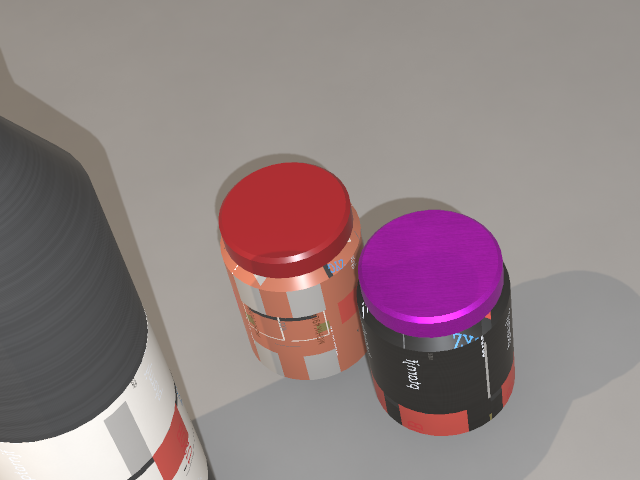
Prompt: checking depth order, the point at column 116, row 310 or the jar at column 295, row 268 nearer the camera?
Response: the point at column 116, row 310

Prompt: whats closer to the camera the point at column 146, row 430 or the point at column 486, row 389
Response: the point at column 146, row 430

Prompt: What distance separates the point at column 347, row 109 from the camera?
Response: 805 mm

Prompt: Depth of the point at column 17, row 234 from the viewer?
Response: 432 mm

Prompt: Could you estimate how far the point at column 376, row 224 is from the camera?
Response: 742 mm

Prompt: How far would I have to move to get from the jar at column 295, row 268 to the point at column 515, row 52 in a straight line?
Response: 281 mm

